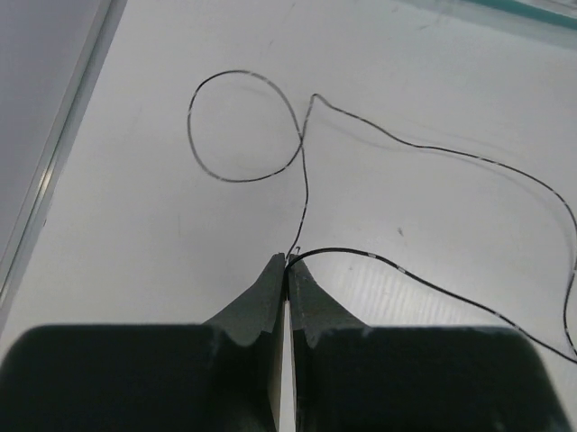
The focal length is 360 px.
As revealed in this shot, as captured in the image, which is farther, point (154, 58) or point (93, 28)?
point (93, 28)

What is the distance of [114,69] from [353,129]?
223 mm

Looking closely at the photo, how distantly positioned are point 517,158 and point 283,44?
220 millimetres

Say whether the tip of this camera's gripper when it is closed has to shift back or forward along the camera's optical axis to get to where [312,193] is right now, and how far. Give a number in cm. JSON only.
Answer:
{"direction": "forward", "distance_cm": 14.4}

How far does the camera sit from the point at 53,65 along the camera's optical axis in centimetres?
34.1

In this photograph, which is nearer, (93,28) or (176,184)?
(176,184)

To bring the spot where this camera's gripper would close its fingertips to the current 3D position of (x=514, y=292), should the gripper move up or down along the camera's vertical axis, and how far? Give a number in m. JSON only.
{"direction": "down", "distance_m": 0.038}

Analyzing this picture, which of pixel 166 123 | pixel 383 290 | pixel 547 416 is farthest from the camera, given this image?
pixel 166 123

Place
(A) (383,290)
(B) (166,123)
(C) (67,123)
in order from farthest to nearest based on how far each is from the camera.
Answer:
(C) (67,123) → (B) (166,123) → (A) (383,290)

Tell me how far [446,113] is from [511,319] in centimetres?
17.6

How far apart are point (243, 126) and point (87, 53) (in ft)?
0.60

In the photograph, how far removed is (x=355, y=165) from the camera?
292 millimetres

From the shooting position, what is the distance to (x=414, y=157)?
28.8cm

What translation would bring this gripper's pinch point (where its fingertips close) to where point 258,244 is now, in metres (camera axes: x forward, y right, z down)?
(0.145, -0.018, 0.000)

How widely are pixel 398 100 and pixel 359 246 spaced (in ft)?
0.42

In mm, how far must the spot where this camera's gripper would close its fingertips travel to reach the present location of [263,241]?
145

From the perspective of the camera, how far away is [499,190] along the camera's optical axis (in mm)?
280

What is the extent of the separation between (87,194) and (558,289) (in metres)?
0.41

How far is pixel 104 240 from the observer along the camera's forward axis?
30.9 cm

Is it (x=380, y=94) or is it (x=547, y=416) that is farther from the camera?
(x=380, y=94)

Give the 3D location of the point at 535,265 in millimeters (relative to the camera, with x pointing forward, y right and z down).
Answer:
(274, 205, 33)

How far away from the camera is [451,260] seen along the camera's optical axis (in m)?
0.28

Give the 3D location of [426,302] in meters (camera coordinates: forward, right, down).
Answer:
(0.279, 0.117, 0.064)

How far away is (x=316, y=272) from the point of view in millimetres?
288

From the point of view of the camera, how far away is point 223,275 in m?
0.29

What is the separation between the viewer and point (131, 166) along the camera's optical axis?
310 millimetres

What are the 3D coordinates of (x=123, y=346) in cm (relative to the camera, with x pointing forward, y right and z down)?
(3.1, -1.4, 1.1)
